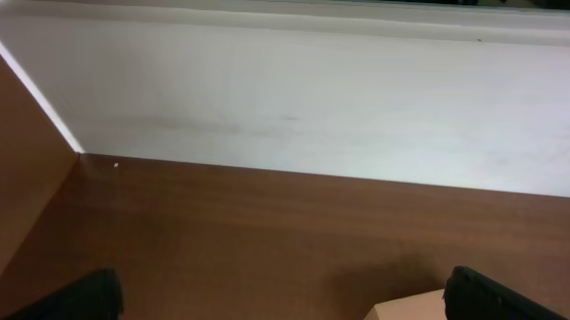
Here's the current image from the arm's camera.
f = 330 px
Operator: distance from camera to the white wall at (307, 93)? (Unit: centimetres) Roughly is fine.
Robot: ~62 centimeters
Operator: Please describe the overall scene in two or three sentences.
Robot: The view shows a mostly bare brown surface that meets a white upright panel, with a brown panel along the left side. Two dark gripper tips enter from the lower corners, and part of a light tan object is visible at the bottom edge near the right-hand tip.
Operator: What's the z-distance of the surface at (344, 220) from the camera? (Unit: centimetres) Roughly is fine.
Robot: ~72 centimeters
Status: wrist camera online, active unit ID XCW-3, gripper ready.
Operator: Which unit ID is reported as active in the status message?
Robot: The active unit ID is XCW-3.
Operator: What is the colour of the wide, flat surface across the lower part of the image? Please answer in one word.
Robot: Brown
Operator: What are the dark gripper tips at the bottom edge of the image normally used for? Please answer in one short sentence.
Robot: They are normally used for grasping and holding objects.
